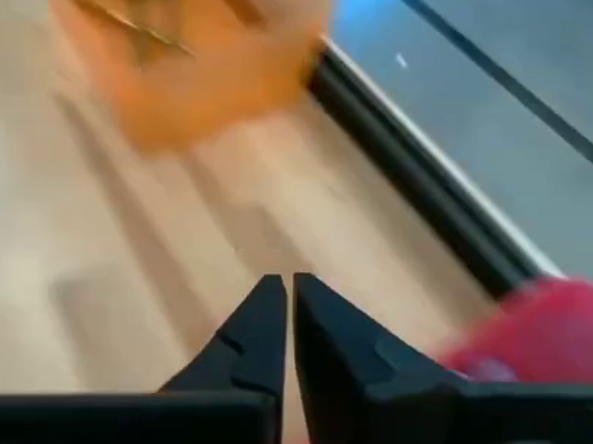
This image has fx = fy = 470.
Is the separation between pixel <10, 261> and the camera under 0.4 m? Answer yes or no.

yes

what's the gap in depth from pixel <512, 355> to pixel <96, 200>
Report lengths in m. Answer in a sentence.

The additional distance from the camera to pixel <96, 200>, beyond pixel <512, 355>, is 0.058 m.

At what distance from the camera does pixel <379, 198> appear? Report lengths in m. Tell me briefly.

The image puts pixel <379, 198> at a depth of 0.267 m.

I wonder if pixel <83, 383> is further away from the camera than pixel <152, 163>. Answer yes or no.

no

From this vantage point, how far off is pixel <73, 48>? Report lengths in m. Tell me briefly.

The distance between the lens and pixel <73, 48> is 0.288 m.

